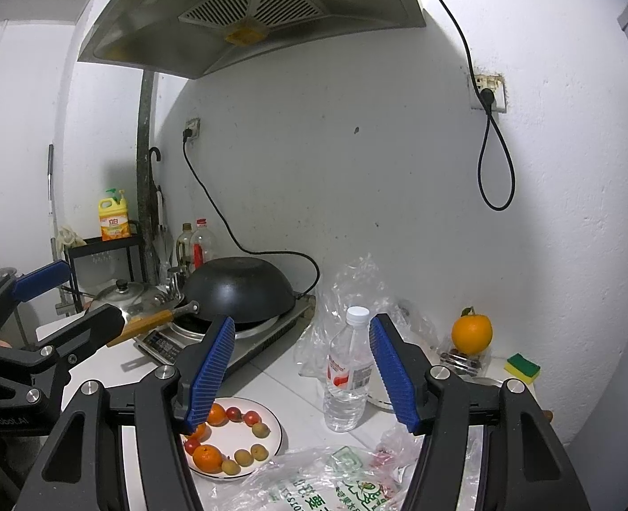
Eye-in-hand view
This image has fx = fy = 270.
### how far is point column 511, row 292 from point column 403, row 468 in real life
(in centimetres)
roughly 46.7 cm

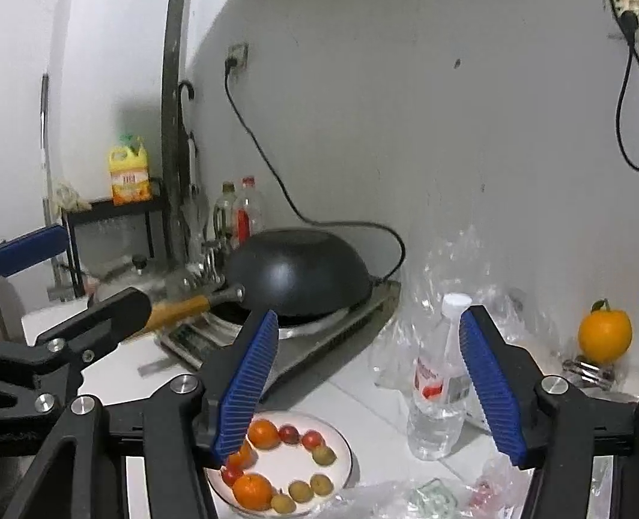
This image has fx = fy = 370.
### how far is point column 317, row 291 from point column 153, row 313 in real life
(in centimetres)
roughly 28.6 cm

